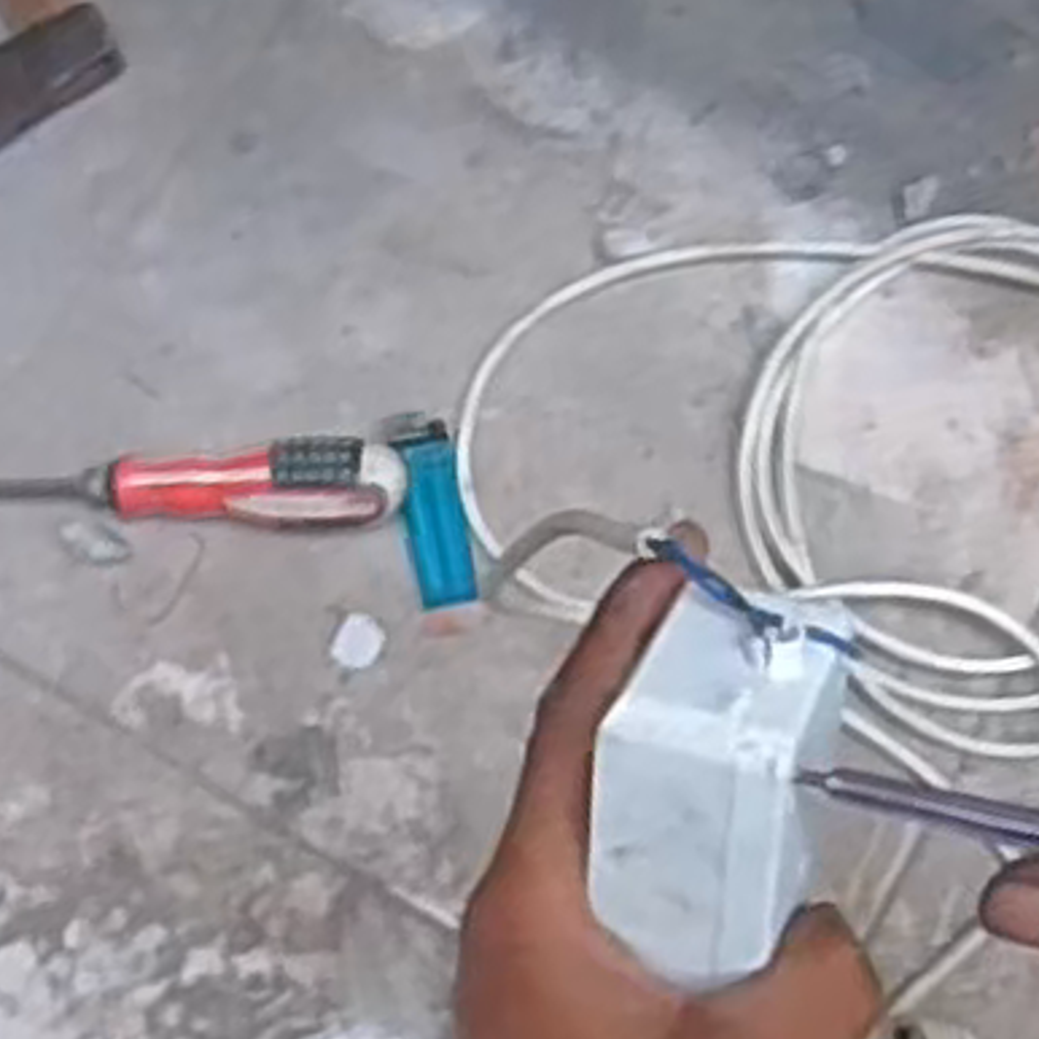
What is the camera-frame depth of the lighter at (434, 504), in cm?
72.9
